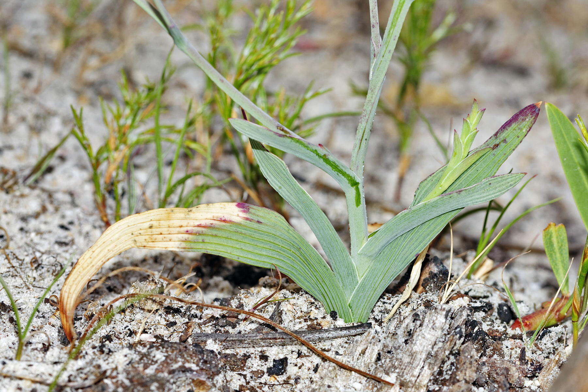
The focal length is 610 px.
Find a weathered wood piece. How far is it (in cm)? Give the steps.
Position in the image: (278, 336)
Opposite edges: (193, 340), (370, 328)
Size in the image = √((370 − 193)² + (340 − 328)²) = 177 px
Physical size ≈ 4.8 cm
Depth = focal length × physical size ÷ size in the image = 610 × 4.8 ÷ 177 = 16.5 cm
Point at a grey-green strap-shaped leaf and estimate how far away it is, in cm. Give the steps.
Position in the image: (212, 238)
Opposite edges: (90, 247), (316, 250)
Size in the image = √((316 − 90)² + (250 − 247)²) = 226 px
Physical size ≈ 5.9 cm
Depth = focal length × physical size ÷ size in the image = 610 × 5.9 ÷ 226 = 15.9 cm
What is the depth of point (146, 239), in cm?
15.7
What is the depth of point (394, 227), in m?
0.154
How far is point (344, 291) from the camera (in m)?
0.168
